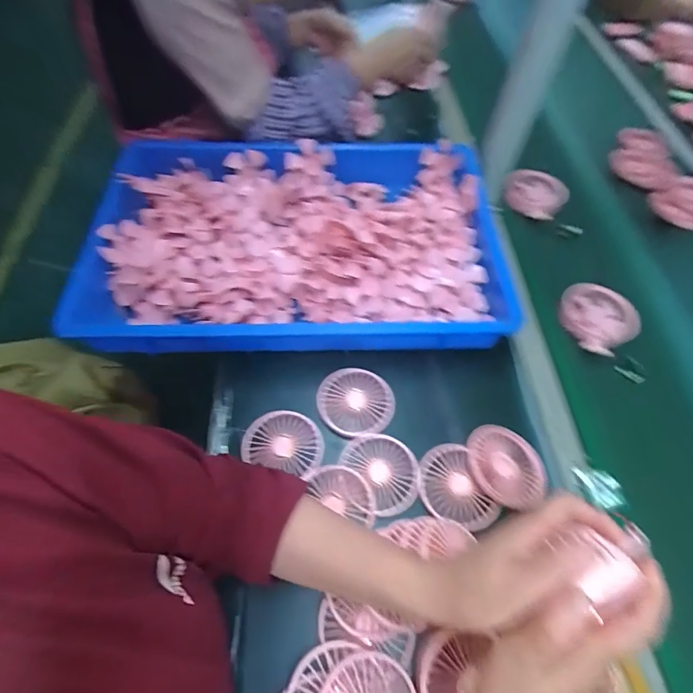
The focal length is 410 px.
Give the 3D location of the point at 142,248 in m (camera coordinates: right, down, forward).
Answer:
(-0.277, -0.133, 0.550)

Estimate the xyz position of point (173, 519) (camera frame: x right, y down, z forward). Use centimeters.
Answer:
(-11.8, 11.8, 27.6)

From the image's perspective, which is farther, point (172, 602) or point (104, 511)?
point (172, 602)

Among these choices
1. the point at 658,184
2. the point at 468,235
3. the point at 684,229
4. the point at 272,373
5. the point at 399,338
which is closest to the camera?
the point at 399,338

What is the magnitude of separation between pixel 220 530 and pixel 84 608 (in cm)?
11.9

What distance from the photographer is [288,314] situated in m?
0.55

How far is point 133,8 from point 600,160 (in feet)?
2.56

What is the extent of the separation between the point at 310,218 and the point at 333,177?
0.359ft

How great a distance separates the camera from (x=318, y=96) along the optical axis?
66.3 cm

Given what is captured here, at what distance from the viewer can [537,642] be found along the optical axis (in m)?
0.24

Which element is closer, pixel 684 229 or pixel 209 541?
pixel 209 541

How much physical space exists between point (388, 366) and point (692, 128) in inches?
34.94

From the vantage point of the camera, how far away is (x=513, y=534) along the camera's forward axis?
0.28 metres

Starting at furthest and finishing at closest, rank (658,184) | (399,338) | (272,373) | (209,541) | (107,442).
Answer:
(658,184)
(272,373)
(399,338)
(209,541)
(107,442)

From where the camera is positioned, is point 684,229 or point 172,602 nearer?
point 172,602

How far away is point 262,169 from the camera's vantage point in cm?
66.9

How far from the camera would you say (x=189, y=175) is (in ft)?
2.19

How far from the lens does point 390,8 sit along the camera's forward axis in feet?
3.58

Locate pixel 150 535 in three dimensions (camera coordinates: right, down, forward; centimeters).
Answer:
(-12.4, 12.0, 25.7)

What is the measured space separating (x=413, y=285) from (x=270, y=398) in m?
0.25

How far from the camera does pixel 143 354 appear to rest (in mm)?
530

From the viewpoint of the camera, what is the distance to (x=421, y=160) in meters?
0.66

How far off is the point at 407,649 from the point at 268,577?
0.470 feet
